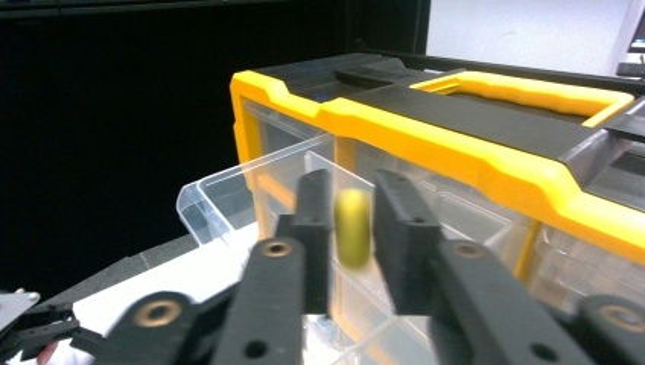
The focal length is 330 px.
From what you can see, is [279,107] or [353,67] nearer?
[279,107]

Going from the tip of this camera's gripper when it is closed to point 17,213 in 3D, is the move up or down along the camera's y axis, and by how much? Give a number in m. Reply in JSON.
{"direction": "down", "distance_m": 0.090}

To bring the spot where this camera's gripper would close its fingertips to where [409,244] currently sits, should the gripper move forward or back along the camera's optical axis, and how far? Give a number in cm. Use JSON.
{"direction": "back", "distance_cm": 3.8}

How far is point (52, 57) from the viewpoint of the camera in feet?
2.907

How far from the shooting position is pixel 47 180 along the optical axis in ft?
3.314

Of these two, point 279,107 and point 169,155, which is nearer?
point 279,107

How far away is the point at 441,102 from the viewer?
0.193 m

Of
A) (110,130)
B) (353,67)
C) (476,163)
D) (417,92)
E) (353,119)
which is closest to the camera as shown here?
(476,163)

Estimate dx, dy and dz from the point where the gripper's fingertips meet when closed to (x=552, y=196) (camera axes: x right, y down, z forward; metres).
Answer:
(0.071, -0.001, 0.001)

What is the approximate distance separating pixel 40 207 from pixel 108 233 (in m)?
0.227

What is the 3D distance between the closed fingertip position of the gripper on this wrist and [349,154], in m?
0.098

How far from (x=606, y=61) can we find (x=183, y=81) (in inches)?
57.21

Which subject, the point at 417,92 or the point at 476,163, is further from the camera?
the point at 417,92

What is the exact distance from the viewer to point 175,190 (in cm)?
127.7

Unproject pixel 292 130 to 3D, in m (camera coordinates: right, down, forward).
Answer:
(-0.021, -0.038, 0.240)

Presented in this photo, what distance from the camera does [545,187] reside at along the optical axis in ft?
0.376

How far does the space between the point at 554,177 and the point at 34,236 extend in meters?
1.395

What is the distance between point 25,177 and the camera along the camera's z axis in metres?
0.972

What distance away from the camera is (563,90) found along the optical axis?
0.207 meters

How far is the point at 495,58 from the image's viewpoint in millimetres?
1302

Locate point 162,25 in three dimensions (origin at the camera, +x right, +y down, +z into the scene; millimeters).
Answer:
(-488, -479, 1001)

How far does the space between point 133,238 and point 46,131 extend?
0.484 meters

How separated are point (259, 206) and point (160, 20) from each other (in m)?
1.046

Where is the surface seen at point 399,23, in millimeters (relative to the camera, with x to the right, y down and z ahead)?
(310, -635, 1319)

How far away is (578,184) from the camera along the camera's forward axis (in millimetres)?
120

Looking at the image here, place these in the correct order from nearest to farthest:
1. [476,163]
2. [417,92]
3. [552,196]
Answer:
[552,196] < [476,163] < [417,92]

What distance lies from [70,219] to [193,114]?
0.539m
